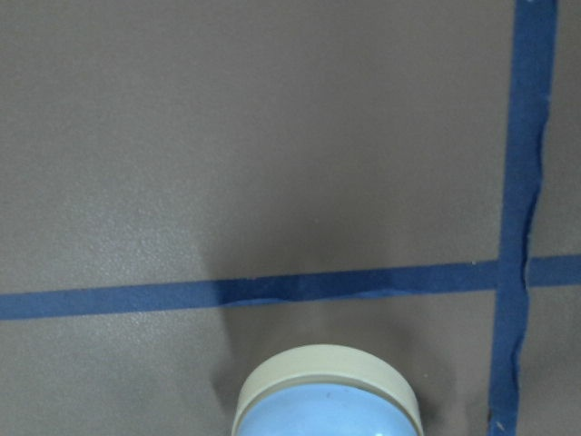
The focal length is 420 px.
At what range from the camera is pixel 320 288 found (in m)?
0.146

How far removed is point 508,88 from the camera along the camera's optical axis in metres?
0.117

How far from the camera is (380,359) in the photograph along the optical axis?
6.05 inches

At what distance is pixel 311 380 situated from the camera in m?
0.139

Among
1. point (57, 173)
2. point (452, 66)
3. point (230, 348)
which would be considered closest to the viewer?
point (452, 66)

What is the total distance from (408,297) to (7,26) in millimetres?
147

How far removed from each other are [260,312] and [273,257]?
0.074 ft

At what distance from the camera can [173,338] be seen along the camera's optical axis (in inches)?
6.22

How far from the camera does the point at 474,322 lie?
14.6cm

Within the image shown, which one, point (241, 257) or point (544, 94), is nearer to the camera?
point (544, 94)

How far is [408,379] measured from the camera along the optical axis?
0.516ft

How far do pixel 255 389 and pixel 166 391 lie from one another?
44mm

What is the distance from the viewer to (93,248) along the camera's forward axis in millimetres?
146

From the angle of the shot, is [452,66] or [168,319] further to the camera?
[168,319]

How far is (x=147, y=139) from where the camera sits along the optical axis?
0.130 metres

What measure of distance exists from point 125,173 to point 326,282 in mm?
75

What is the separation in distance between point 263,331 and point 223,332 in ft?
0.049

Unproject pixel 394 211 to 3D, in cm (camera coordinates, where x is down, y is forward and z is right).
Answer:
(-0.3, 13.4, 3.3)

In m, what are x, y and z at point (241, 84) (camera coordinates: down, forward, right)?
(-0.039, 0.121, -0.014)

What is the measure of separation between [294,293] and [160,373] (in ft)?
0.213

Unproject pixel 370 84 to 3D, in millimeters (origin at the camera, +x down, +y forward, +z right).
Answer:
(-38, 119, 23)

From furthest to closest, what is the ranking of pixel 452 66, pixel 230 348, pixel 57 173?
1. pixel 230 348
2. pixel 57 173
3. pixel 452 66
